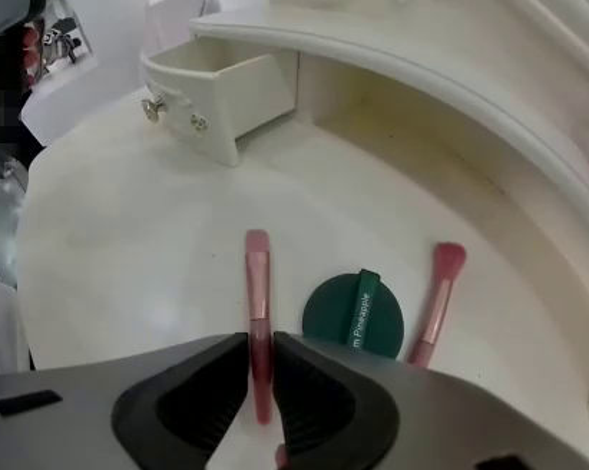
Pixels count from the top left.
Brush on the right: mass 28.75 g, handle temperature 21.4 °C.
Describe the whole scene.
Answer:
A gripper with black fingers is held over a white, curved tabletop, with a pink brush between its fingers. A round green item and another pink brush lie to the right. Behind them is a white shelf unit with a small drawer pulled out.
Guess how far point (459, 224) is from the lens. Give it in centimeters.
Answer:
15.4 cm
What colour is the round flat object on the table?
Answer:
The round flat object is dark green.
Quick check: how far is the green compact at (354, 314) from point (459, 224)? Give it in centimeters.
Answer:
11.9 cm
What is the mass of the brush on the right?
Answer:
The brush on the right has a mass of 28.75 g.
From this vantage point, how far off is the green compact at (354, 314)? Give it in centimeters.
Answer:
10.7 cm
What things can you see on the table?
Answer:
Two makeup brushes, a round compact-like item, a small open drawer
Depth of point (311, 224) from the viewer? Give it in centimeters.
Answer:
14.6 cm
